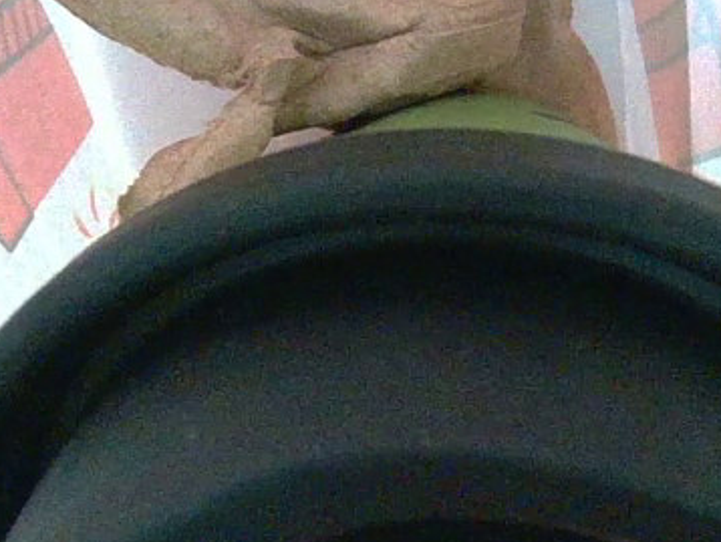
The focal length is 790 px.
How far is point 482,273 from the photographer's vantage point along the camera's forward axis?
67 millimetres

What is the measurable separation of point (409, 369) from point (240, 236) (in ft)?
0.065

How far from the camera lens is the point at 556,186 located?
6.3 cm

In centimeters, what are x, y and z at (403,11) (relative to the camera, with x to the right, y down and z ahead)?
(0.7, -4.1, 12.5)

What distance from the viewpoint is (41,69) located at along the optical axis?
171 millimetres

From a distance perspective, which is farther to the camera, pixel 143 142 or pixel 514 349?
pixel 143 142

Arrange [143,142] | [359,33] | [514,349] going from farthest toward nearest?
[143,142]
[359,33]
[514,349]

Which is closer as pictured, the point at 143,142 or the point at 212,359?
the point at 212,359

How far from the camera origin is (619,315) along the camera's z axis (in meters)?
0.065

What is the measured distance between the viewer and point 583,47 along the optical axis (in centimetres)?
15.2

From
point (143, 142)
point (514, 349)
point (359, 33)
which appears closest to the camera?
point (514, 349)

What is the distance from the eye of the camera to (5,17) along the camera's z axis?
0.167m

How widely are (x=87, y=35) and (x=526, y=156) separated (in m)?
0.129

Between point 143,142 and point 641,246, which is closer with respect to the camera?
point 641,246

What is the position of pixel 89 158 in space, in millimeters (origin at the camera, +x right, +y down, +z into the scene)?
(-58, -24, 177)

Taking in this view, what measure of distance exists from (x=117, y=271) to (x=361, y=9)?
7.2cm

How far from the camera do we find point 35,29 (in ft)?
0.549

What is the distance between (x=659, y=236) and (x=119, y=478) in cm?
4.7

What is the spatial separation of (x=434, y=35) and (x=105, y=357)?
0.074 meters

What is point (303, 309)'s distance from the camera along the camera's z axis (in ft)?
0.221

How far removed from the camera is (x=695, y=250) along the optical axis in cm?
6.3

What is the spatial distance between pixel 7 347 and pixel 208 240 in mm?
21

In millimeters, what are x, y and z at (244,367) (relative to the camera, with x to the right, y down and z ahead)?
(-9, 8, 65)
